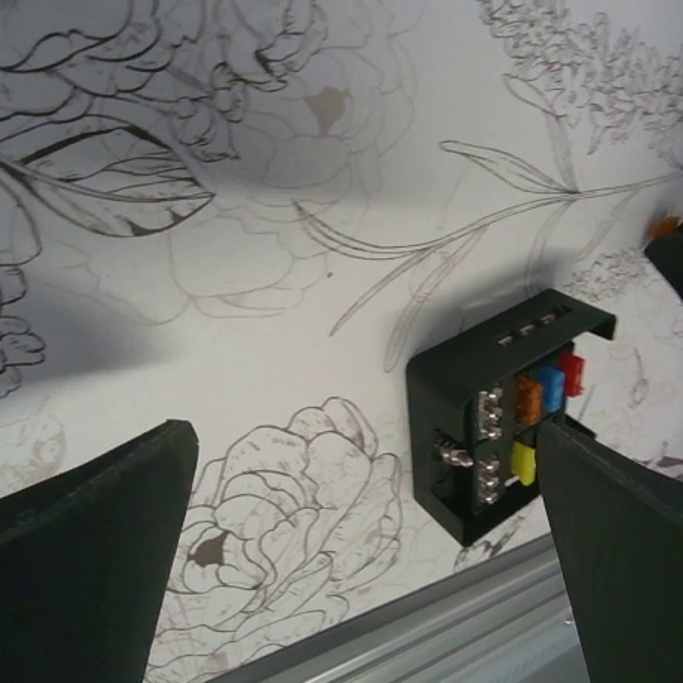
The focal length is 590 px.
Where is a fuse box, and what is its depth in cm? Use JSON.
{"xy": [482, 391], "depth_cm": 21.1}
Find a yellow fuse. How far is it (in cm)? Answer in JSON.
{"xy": [523, 457], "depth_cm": 25.5}
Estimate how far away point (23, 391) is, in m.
0.15
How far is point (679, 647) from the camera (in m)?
0.08
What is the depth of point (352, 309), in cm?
20.1
